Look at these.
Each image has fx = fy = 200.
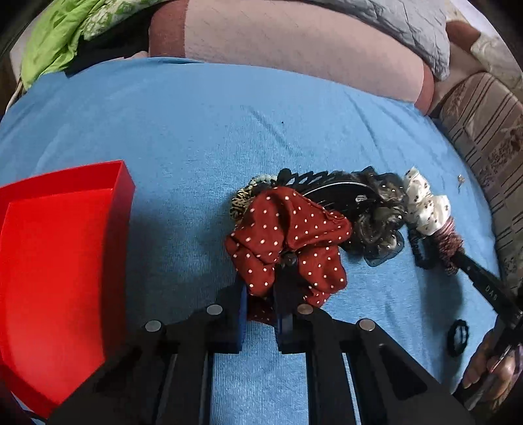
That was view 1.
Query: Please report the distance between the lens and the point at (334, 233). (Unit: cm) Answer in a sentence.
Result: The point at (334, 233) sits about 11.1 cm away.
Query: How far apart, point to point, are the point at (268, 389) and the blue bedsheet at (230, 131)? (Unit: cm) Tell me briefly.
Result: Roughly 24.6 cm.
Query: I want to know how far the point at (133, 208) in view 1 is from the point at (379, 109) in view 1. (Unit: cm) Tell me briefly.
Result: 46.0 cm or so.
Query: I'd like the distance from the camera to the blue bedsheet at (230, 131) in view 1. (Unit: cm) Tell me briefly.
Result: 20.8 cm.
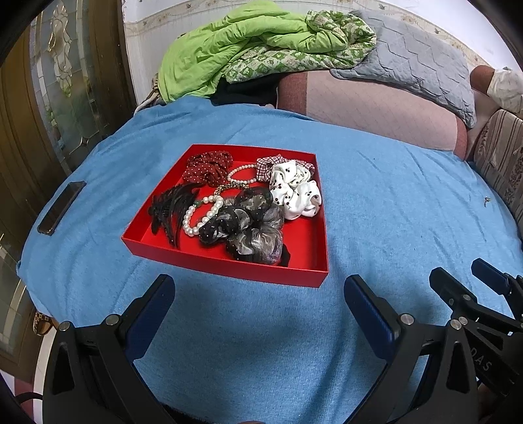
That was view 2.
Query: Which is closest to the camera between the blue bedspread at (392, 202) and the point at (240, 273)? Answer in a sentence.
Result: The closer one is the point at (240, 273).
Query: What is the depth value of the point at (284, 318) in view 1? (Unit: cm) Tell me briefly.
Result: About 7.6 cm from the camera.
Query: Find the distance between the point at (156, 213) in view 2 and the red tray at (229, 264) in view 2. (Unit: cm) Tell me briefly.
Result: About 11.0 cm.
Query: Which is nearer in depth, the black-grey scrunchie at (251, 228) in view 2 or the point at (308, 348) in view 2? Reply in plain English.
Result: The point at (308, 348) in view 2, by the look of it.
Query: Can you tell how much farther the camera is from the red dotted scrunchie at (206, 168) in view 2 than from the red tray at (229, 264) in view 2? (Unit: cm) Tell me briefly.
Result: Estimated 10.6 cm.
